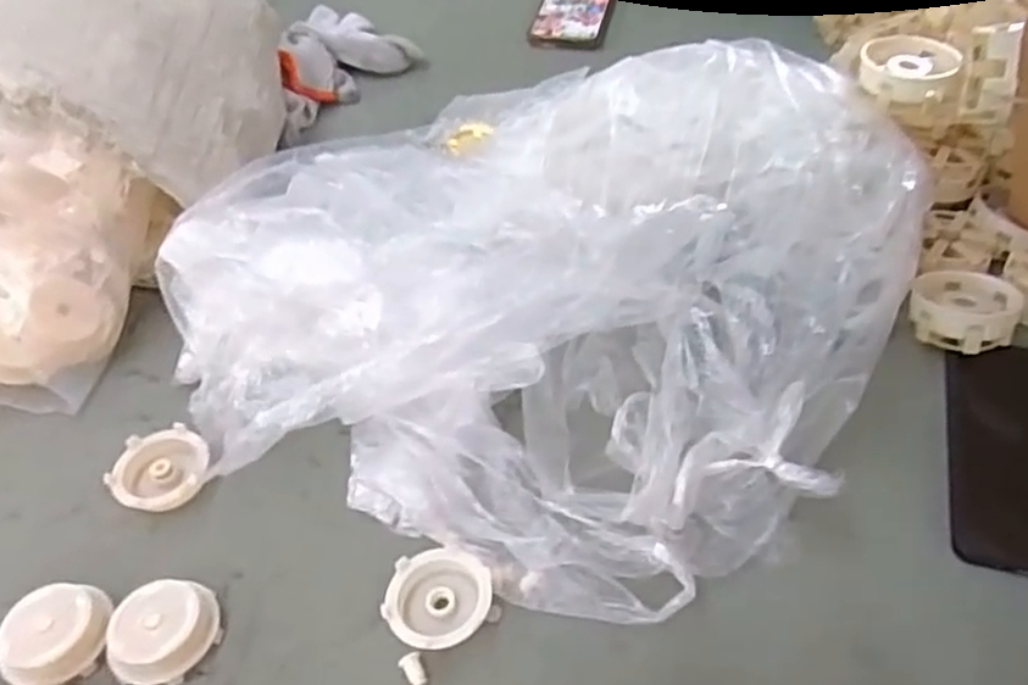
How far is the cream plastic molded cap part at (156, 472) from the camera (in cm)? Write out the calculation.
Edges: (103, 476), (209, 477)
Actual size ≈ 6.4 cm
Apparent size = √((209 − 103)² + (477 − 476)²) = 106 px
Focal length ≈ 810 px
Distance from the camera = focal length × actual size / apparent size = 810 × 6.4 / 106 = 48.9 cm
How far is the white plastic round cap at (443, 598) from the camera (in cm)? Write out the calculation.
Edges: (380, 605), (492, 605)
Actual size ≈ 5.9 cm
Apparent size = 492 − 380 = 112 px
Distance from the camera = focal length × actual size / apparent size = 810 × 5.9 / 112 = 42.7 cm
